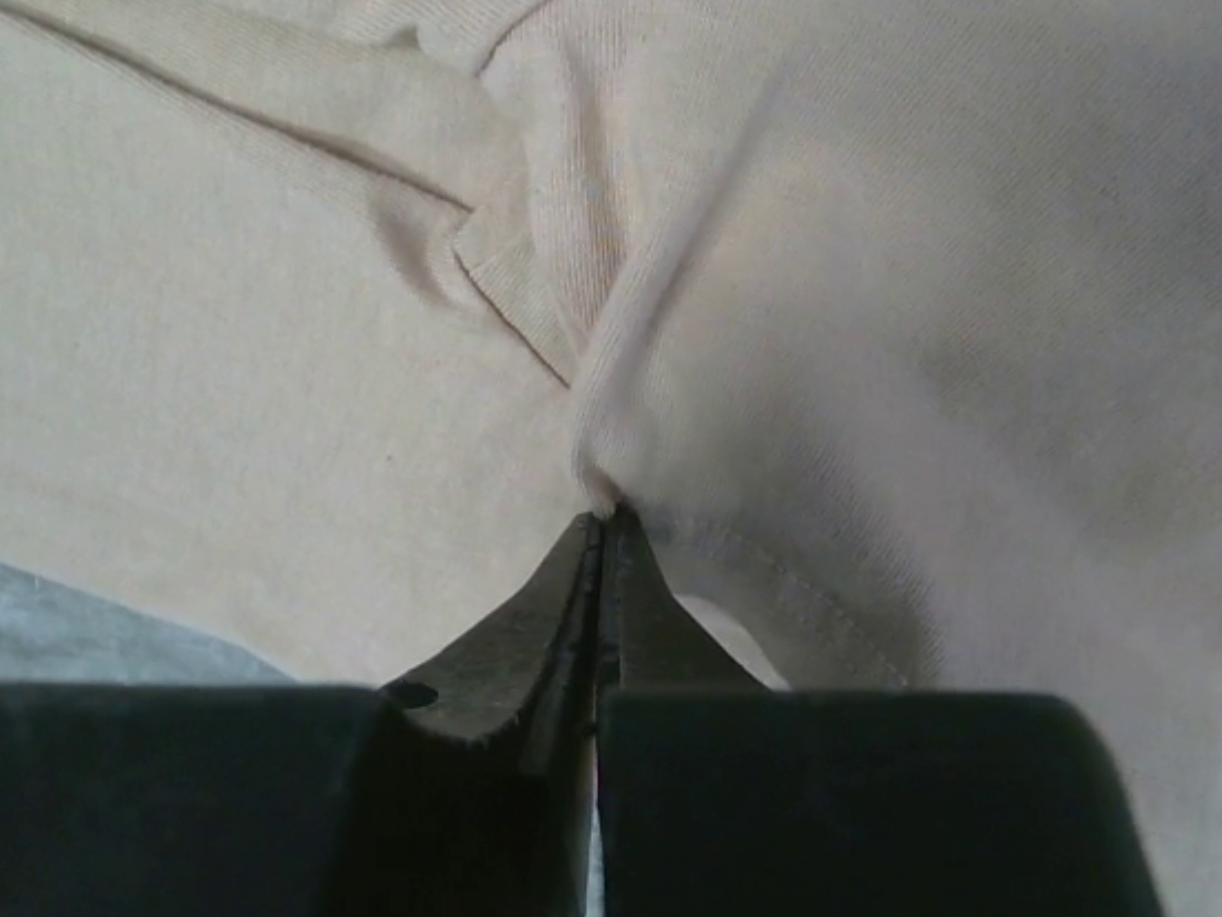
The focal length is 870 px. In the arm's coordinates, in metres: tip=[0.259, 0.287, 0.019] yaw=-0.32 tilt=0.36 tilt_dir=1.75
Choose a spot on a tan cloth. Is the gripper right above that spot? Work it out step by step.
Tan cloth: at (882, 240)
Going straight down, the gripper lands at: (610, 527)
Offset right in the picture ~ 0.039 m
Offset up in the picture ~ 0.055 m
Picture right, in the arm's axes = (cos(yaw), sin(yaw)) = (cos(-0.32), sin(-0.32)) = (0.949, -0.315)
Picture up, in the arm's axes = (-sin(yaw), cos(yaw)) = (0.315, 0.949)
Move = offset right * picture right + offset up * picture up = 0.039 * (0.949, -0.315) + 0.055 * (0.315, 0.949) = (0.054, 0.040) m
New position = tip + move = (0.259, 0.287) + (0.054, 0.040) = (0.313, 0.327) m
Distance to move = sqrt(0.054**2 + 0.040**2) = 0.067 m
Lined up (within 0.02 m)? 0.067 >= 0.02, so no
